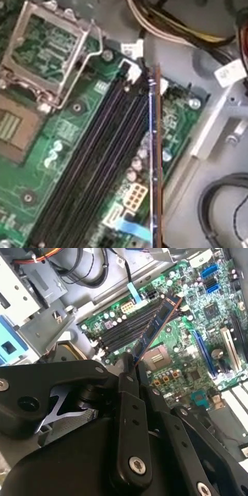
Question: What distance is the point at [212, 246] from the camera at?
Answer: It's 35.8 centimetres away.

Question: What's the distance from my viewpoint to the point at [170, 60]?
Answer: The depth is 36.0 centimetres.

Question: In this image, is the point at [192, 19] over 62 centimetres away from the camera? Write 1 for yes and 0 for no.
Answer: 0

Question: The point at [37, 19] and the point at [17, 126]: distance?
Answer: About 7.8 centimetres.

Question: Say the depth of the point at [37, 19].
Answer: Its depth is about 34.6 centimetres.

Question: In this image, is the point at [25, 201] over 49 centimetres away from the camera? Write 1 for yes and 0 for no.
Answer: 0

Question: Judging from the image, how far is the point at [192, 19] from the point at [212, 246]?
Answer: The distance is about 16.9 centimetres.

